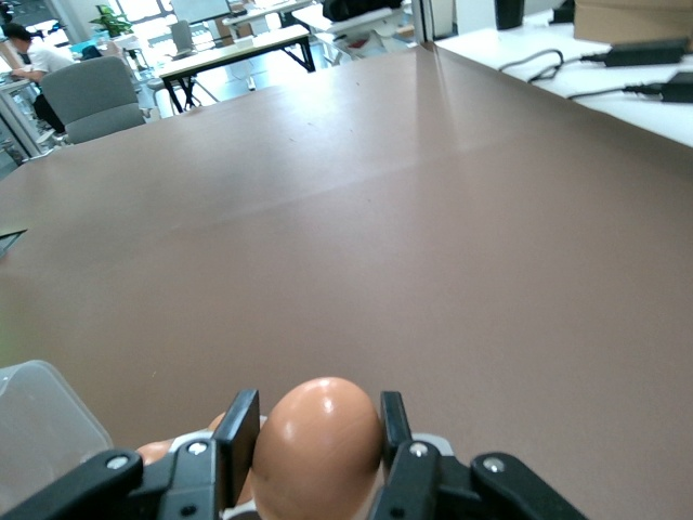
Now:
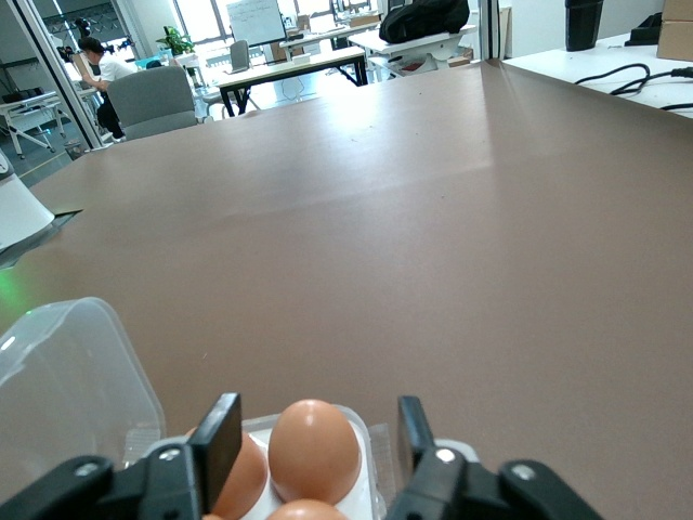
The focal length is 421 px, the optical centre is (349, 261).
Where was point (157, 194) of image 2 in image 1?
[103, 208]
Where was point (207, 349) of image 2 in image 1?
[157, 366]
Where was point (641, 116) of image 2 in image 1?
[550, 106]
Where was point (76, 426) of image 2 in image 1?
[32, 462]
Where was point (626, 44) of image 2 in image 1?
[550, 24]
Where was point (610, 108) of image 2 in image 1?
[526, 98]
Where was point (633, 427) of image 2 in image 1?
[501, 405]
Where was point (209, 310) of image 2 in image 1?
[158, 328]
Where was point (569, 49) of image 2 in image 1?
[499, 28]
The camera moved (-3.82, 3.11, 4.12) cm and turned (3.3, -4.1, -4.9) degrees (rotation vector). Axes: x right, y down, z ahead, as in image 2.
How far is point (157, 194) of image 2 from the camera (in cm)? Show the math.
Match in image 1: (103, 208)
Lens distortion: small
Without the rotation = (103, 208) rotated by (-3.3, 4.1, 4.9) degrees = (147, 215)
Shift in y = 215 - 194 = 21 px
Pixels from centre = 215 - 261 = -46 px
Depth = (focal length · move down - pixels from centre · move ahead) / shift = (421 · 3.11 - (-46) · 4.12) / 21 = (1309.31 - (-189.52)) / 21 = 1498.83 / 21 = 71.4 cm
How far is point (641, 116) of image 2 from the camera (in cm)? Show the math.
Match in image 1: (550, 106)
Lens distortion: small
Without the rotation = (550, 106) rotated by (-3.3, 4.1, 4.9) degrees = (596, 147)
Shift in x = 596 - 641 = -45 px
Pixels from centre = 596 - 349 = 247 px
Depth = (focal length · move right - pixels from centre · move ahead) / shift = (421 · (-3.82) - 247 · 4.12) / (-45) = (-1608.22 - 1017.64) / (-45) = -2625.86 / (-45) = 58.4 cm
